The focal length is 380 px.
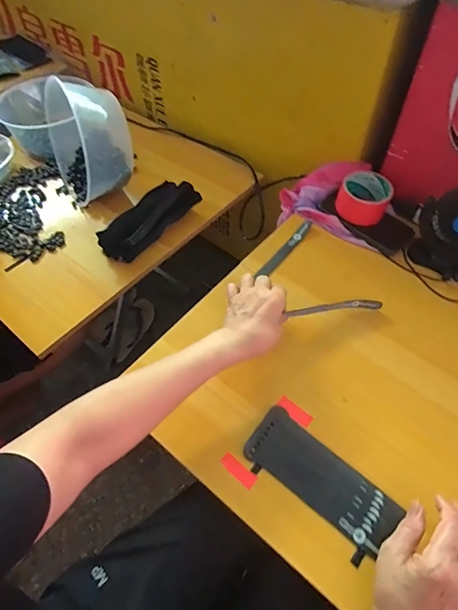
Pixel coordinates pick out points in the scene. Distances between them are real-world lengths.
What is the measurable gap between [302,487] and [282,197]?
55.9 cm

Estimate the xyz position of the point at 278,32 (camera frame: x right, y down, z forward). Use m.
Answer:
(0.097, -0.535, 0.762)

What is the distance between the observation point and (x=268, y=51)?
0.803 meters

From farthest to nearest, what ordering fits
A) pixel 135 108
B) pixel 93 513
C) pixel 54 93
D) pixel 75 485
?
pixel 135 108 > pixel 93 513 > pixel 54 93 > pixel 75 485

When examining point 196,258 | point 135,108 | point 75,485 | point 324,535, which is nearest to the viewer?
point 75,485

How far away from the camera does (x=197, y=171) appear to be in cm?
90.3

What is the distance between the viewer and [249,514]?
1.436 ft

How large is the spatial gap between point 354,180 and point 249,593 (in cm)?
66.0

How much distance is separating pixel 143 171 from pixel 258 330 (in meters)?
0.583

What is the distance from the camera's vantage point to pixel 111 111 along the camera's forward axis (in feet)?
2.529

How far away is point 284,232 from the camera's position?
0.696 meters

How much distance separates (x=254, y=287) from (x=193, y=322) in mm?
129

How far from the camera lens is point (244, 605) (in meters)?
0.448

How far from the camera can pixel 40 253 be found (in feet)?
2.453

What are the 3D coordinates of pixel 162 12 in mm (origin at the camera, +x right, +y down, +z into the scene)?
(-139, -617, 818)

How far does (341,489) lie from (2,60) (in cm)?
146.8

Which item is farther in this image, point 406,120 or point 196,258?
point 196,258

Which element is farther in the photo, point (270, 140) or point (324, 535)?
point (270, 140)

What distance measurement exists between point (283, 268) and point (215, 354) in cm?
25.3

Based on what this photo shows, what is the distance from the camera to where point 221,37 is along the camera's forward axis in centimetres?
80.6

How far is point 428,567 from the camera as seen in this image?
332mm

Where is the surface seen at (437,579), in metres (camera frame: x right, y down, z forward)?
(0.181, 0.238, 0.325)

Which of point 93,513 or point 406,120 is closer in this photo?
point 406,120
